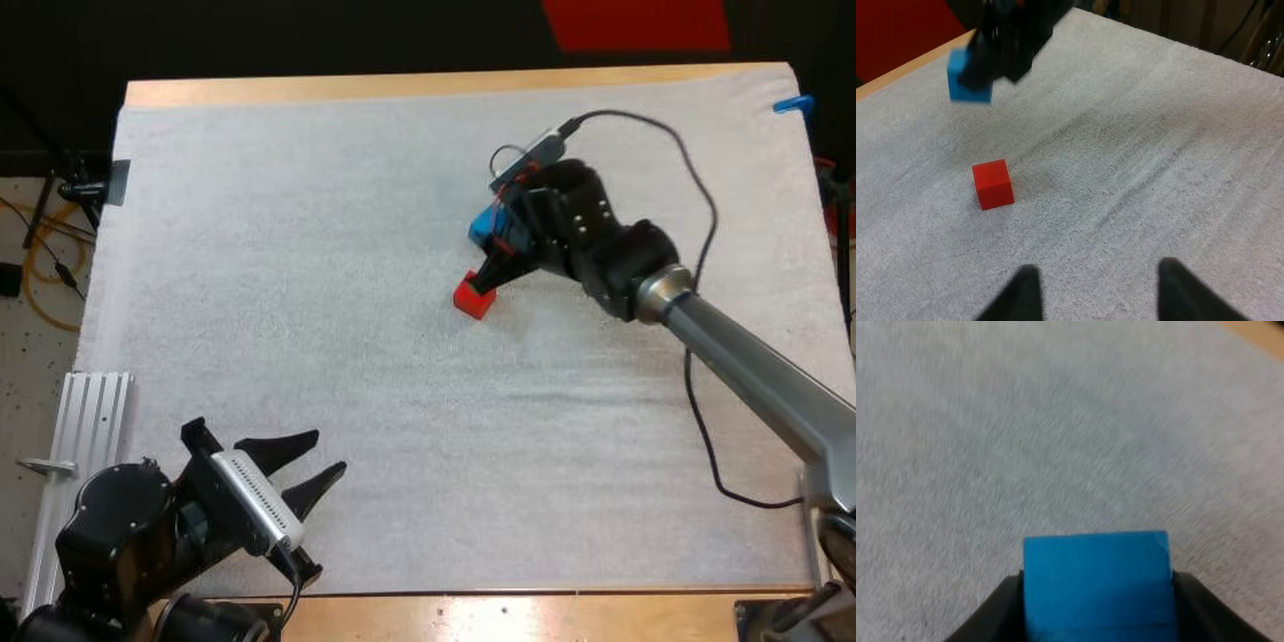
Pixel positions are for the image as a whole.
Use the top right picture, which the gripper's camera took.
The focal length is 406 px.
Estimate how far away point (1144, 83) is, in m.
0.647
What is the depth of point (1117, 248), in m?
0.437
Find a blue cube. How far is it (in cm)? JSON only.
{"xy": [965, 93], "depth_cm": 39.8}
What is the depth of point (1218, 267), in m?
0.416
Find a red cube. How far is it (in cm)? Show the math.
Pixel: (994, 183)
Endpoints: (988, 162), (998, 206)
Apparent size = sqrt((998 - 988)^2 + (206 - 162)^2) = 45 px
Physical size: about 5.4 cm
Distance = focal length * physical size / apparent size = 406 * 5.4 / 45 = 48.7 cm
